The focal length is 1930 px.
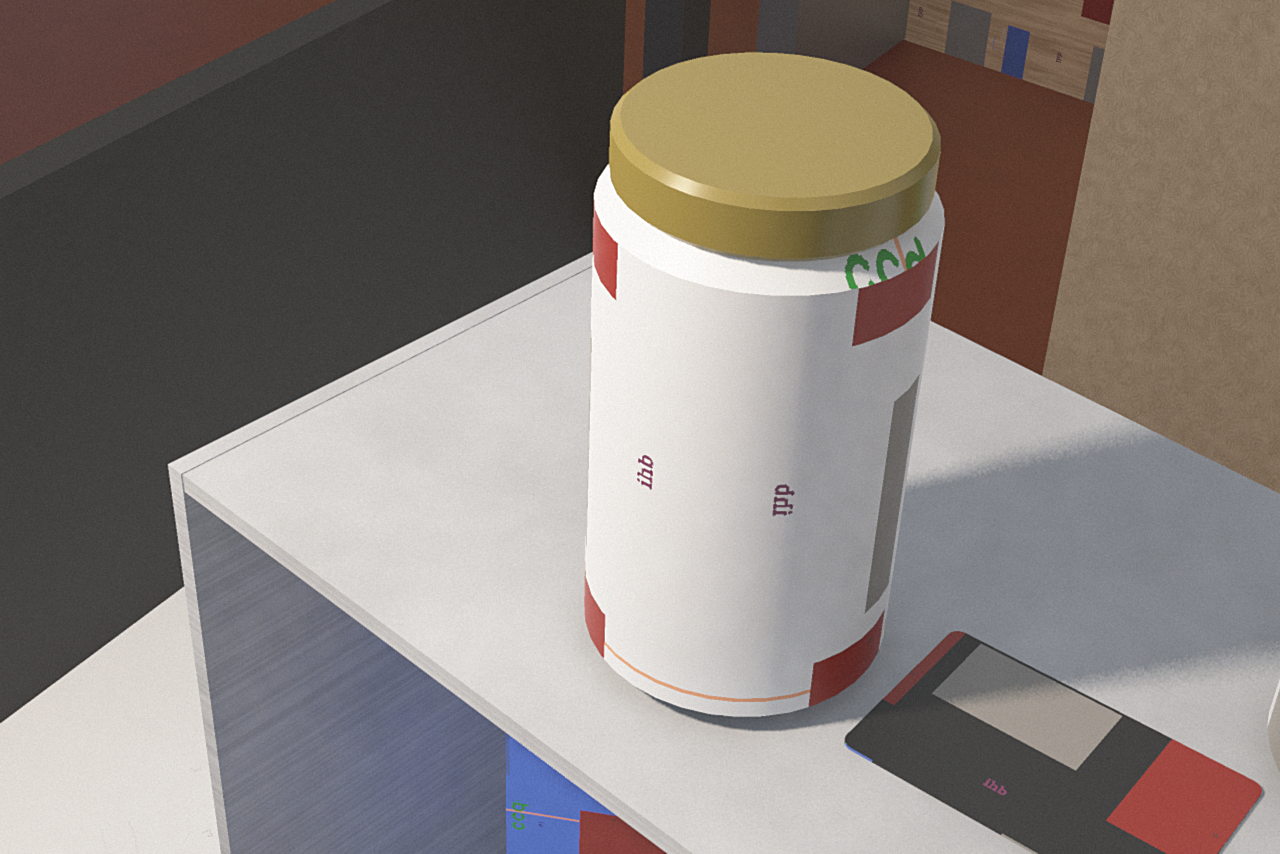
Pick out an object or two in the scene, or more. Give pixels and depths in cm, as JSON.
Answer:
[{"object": "card", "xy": [1047, 760], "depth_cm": 46.4}]

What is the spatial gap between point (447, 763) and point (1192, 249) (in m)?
1.158

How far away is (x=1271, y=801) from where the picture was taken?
17.99 inches

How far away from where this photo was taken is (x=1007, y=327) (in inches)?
108.26

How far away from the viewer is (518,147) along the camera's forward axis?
3.321ft

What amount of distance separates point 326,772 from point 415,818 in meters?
0.064

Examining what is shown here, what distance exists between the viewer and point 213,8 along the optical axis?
138.60 inches

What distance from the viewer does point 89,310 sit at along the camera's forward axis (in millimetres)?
783

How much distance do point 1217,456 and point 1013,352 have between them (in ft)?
3.065

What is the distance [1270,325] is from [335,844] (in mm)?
1220

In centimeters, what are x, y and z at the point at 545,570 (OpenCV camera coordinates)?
(-2.5, 3.8, 51.5)

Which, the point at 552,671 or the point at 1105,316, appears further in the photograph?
the point at 1105,316

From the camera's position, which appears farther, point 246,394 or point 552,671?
point 246,394

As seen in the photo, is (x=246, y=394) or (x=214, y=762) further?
(x=246, y=394)

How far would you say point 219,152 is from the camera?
816 mm

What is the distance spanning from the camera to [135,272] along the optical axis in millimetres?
798

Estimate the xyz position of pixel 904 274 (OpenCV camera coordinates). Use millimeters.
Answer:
(55, -32, 404)

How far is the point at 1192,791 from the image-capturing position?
457mm
